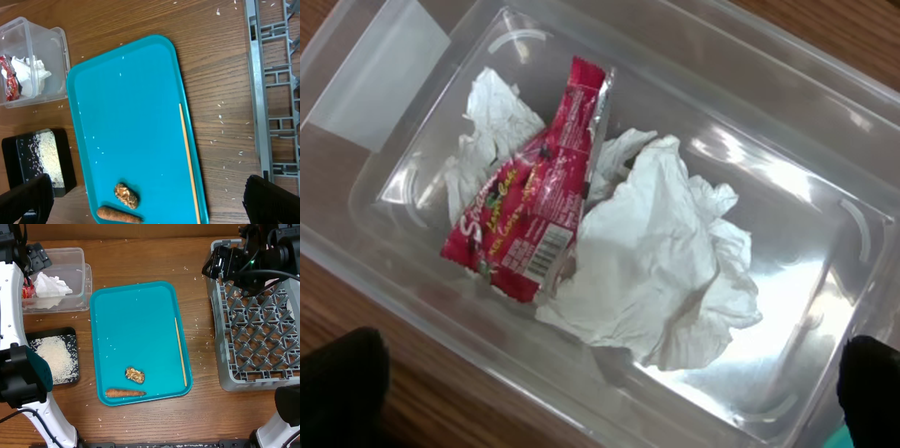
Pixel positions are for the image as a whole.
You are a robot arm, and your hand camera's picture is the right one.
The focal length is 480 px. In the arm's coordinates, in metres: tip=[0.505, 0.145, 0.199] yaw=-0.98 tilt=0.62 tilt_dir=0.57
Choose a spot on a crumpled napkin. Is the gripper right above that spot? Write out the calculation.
Crumpled napkin: at (652, 259)
Where the gripper would land: (609, 298)
Error right in the image ≈ 0.024 m
Error up in the image ≈ 0.022 m
Image right, in the arm's axes = (cos(yaw), sin(yaw)) = (cos(-0.98), sin(-0.98)) = (0.557, -0.830)
Image up, in the arm's axes = (-sin(yaw), cos(yaw)) = (0.830, 0.557)
Move = error right × image right + error up × image up = 0.024 × (0.557, -0.830) + 0.022 × (0.830, 0.557) = (0.032, -0.008) m
Target = tip + move = (0.505, 0.145) + (0.032, -0.008) = (0.537, 0.137) m
Distance to move = √(0.032² + (-0.008)²) = 0.033 m
Lined up (within 0.02 m)? 0.033 ≥ 0.02, so no
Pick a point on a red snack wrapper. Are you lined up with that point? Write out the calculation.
Red snack wrapper: at (530, 194)
Where the gripper would land: (609, 298)
Error right in the image ≈ -0.045 m
Error up in the image ≈ 0.058 m
Image right, in the arm's axes = (cos(yaw), sin(yaw)) = (cos(-0.98), sin(-0.98)) = (0.557, -0.830)
Image up, in the arm's axes = (-sin(yaw), cos(yaw)) = (0.830, 0.557)
Move = error right × image right + error up × image up = -0.045 × (0.557, -0.830) + 0.058 × (0.830, 0.557) = (0.023, 0.070) m
Target = tip + move = (0.505, 0.145) + (0.023, 0.070) = (0.528, 0.215) m
Distance to move = √(0.023² + 0.070²) = 0.074 m
Lined up (within 0.02 m)? 0.074 ≥ 0.02, so no
